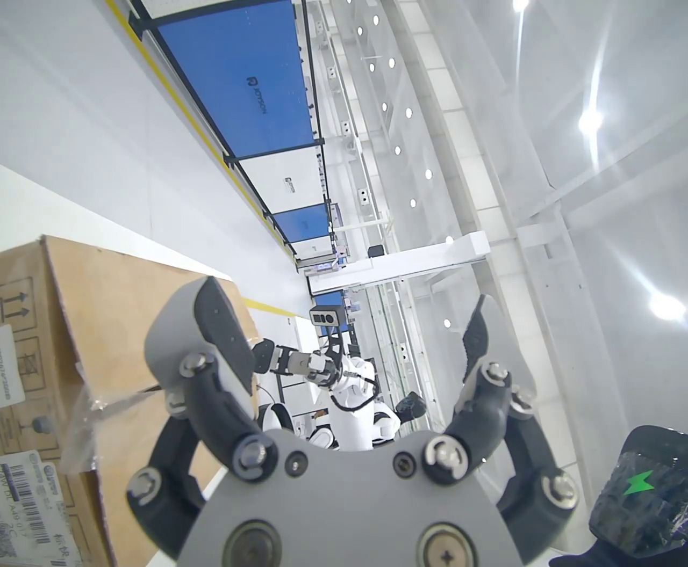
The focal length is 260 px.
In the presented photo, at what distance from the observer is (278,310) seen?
378.7 cm

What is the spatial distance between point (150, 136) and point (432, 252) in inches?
207.31

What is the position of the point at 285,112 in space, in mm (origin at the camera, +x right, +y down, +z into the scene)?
(-638, -1634, 2400)

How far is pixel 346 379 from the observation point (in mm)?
491

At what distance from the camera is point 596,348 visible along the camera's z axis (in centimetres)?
404.9

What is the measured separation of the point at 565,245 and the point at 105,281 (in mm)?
5748

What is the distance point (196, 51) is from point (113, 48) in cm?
62.7

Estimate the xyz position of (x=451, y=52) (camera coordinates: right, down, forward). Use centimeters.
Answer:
(220.9, -516.3, 542.8)

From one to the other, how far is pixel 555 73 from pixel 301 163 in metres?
4.173

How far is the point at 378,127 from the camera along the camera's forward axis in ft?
24.742

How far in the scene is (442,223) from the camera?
6.189 metres

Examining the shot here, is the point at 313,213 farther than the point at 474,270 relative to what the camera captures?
No

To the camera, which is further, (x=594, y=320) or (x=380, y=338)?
(x=380, y=338)

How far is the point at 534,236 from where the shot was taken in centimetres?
484.0

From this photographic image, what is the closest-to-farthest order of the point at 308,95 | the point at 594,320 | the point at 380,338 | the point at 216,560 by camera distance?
the point at 216,560
the point at 308,95
the point at 594,320
the point at 380,338

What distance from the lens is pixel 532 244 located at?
488.4cm

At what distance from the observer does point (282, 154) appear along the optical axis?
2.922 m

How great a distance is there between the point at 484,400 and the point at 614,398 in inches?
232.45

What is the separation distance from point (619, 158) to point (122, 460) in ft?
16.947

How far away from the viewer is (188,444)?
0.251 ft

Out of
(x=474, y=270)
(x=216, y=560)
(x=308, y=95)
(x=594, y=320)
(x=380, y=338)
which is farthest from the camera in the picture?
(x=380, y=338)

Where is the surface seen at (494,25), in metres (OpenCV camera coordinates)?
(2.593, -4.717, 4.269)

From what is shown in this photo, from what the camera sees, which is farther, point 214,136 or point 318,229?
point 318,229
